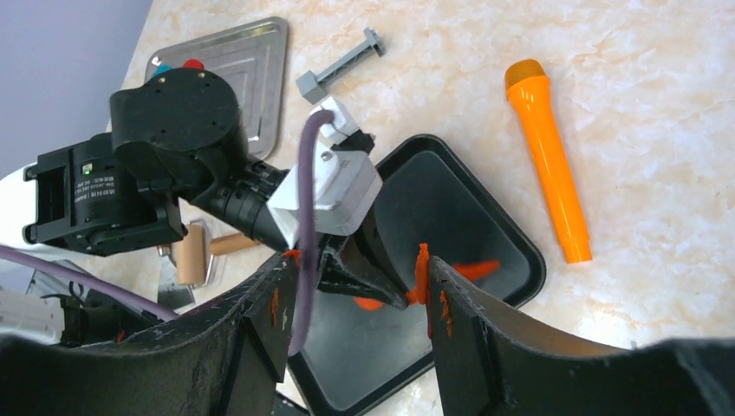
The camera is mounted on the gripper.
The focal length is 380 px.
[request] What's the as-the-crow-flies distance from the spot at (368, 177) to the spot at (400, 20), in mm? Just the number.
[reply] 439
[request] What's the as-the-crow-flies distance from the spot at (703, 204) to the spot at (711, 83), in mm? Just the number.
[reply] 129
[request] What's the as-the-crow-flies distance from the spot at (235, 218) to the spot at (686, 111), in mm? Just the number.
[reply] 461
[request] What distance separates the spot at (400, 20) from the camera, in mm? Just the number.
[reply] 552
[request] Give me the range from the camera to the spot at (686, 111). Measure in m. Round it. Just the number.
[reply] 0.39
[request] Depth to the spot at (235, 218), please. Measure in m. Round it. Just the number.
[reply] 0.27
